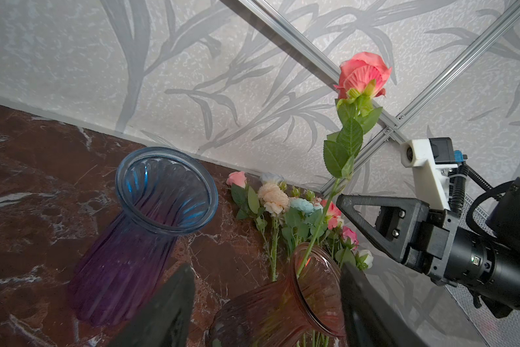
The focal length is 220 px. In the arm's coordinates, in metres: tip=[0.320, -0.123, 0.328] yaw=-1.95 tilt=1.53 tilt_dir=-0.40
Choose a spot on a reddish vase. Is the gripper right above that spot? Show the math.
Reddish vase: at (293, 301)
Spot straight below the gripper: below the image
Offset right in the image ≈ 0.123 m
Offset up in the image ≈ 0.078 m
Image right, in the arm's axes = (cos(yaw), sin(yaw)) = (cos(-1.95), sin(-1.95)) = (-0.370, -0.929)
Image up, in the arm's axes = (-sin(yaw), cos(yaw)) = (0.929, -0.370)
Move = offset right * image right + offset up * image up = 0.123 * (-0.370, -0.929) + 0.078 * (0.929, -0.370) = (0.027, -0.143) m
Target = tip + move = (0.320, -0.123) + (0.027, -0.143) = (0.347, -0.266) m
Length of the move = sqrt(0.027^2 + (-0.143)^2) = 0.146 m
Lined up (within 0.02 m)? 0.146 >= 0.02, so no
